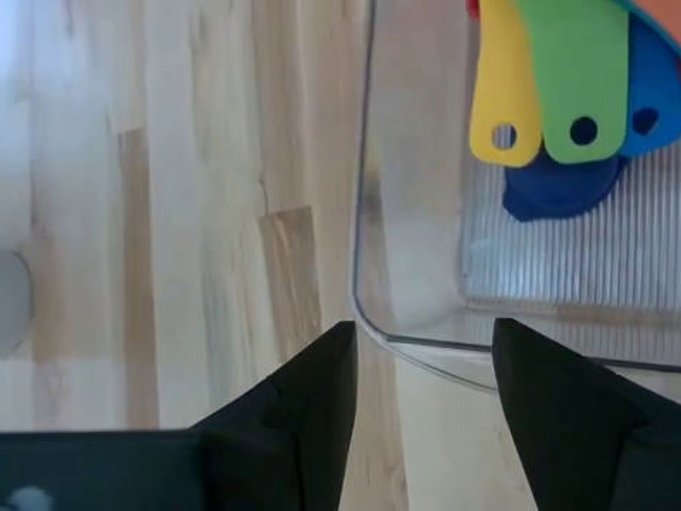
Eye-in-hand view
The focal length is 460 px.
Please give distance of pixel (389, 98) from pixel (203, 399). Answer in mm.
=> 225
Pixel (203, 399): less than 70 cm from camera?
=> Yes.
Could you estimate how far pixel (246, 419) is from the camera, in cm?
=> 6.2
